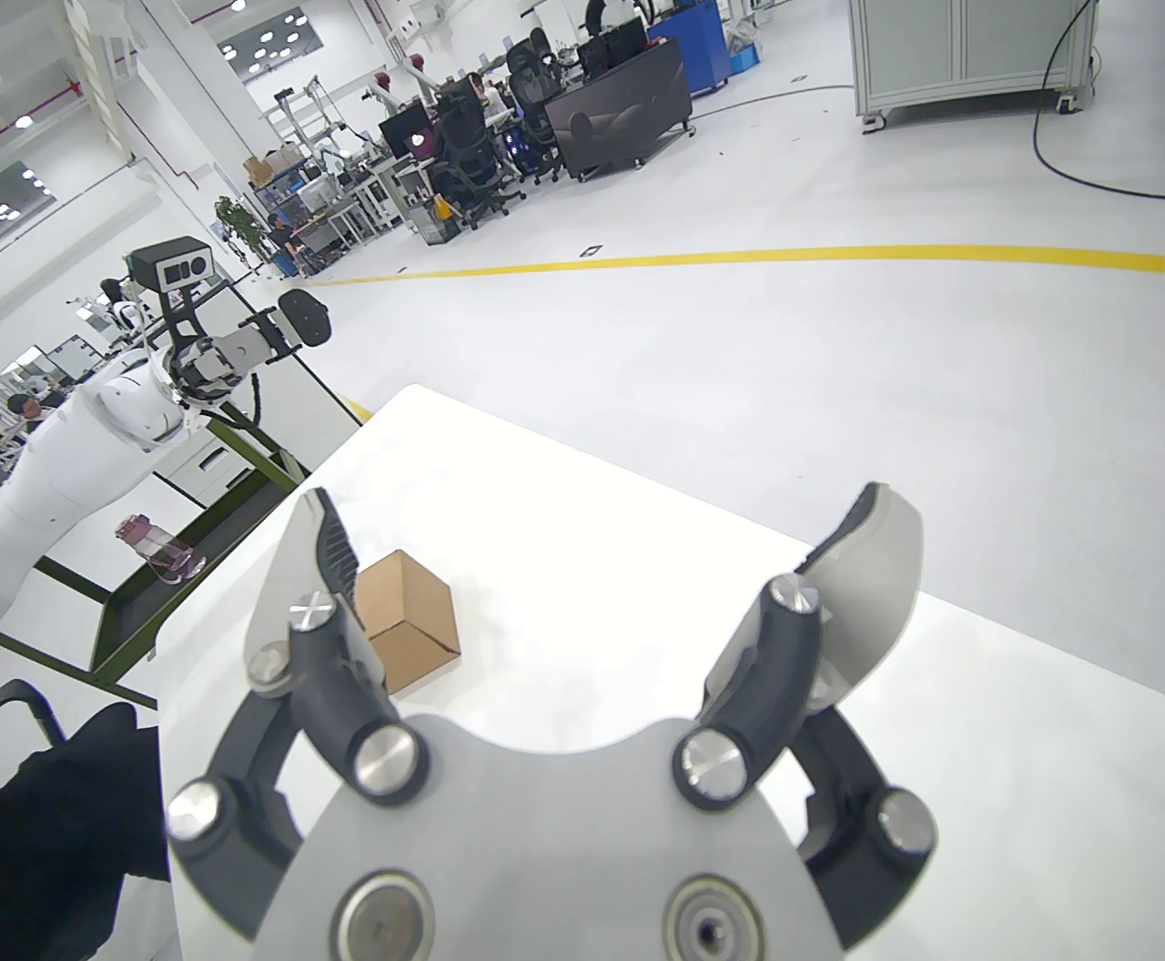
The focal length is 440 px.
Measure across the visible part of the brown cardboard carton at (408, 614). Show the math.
Real size ≈ 11.3 cm
Edge pixels: (386, 557), (431, 671)
Size in the image = √((431 − 386)² + (671 − 557)²) = 123 px
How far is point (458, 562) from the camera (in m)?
0.476
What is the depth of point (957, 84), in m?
1.824
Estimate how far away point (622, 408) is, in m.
1.526
